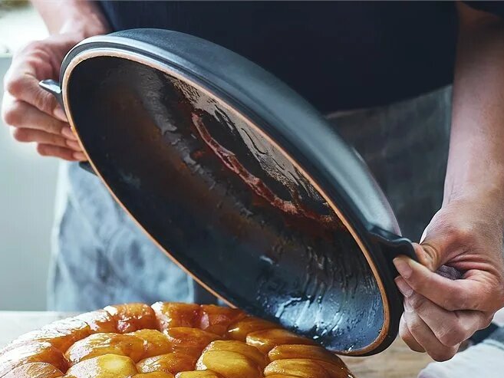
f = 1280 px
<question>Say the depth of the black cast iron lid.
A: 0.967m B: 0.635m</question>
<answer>A</answer>
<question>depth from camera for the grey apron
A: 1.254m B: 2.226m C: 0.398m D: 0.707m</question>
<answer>A</answer>
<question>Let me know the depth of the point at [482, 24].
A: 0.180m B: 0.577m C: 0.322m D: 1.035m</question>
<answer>D</answer>
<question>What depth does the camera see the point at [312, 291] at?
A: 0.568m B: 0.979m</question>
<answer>B</answer>
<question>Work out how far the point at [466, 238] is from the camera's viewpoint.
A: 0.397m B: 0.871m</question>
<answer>B</answer>
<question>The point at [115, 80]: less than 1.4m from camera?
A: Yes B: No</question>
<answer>A</answer>
